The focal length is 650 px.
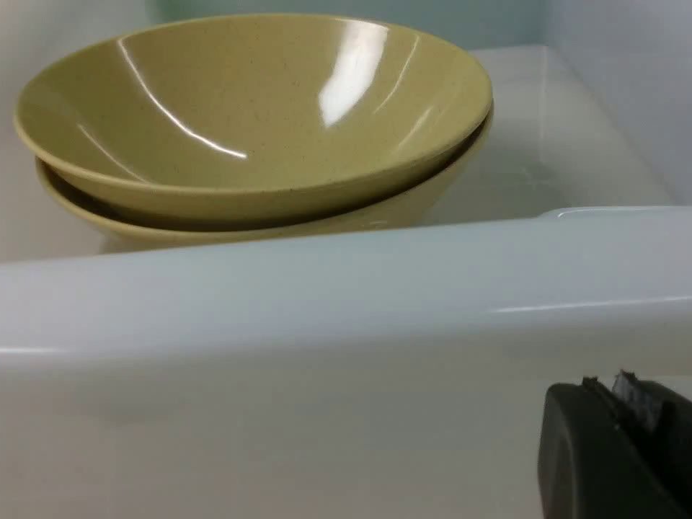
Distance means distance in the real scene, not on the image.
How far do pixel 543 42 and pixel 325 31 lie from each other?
270 millimetres

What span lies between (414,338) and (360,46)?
1.018ft

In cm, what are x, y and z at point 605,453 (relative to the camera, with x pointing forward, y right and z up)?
(9.0, 3.6, -2.7)

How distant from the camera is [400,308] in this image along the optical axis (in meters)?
0.122

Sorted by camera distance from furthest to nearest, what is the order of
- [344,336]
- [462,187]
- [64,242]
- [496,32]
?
1. [496,32]
2. [462,187]
3. [64,242]
4. [344,336]

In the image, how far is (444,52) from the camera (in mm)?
361

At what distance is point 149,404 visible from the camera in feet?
0.432

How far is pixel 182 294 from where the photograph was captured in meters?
0.128

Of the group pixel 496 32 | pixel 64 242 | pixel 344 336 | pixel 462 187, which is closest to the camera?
pixel 344 336

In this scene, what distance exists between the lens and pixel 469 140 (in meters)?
0.283

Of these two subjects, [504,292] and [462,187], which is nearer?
[504,292]

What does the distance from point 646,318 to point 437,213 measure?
0.282m

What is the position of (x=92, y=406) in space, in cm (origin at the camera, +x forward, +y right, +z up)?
(13.2, -5.1, -3.0)

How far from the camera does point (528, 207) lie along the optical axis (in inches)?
15.77

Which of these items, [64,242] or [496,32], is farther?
[496,32]

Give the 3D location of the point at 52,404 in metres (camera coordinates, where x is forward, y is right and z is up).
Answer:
(0.131, -0.059, -0.029)

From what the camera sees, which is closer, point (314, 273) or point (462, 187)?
point (314, 273)

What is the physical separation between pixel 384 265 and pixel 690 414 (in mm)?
59

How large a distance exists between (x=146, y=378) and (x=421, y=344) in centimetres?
5.3

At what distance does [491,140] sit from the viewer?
46.8 cm

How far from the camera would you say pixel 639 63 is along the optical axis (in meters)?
0.436

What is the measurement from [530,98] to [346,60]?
190mm

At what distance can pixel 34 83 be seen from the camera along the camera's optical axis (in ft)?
0.988
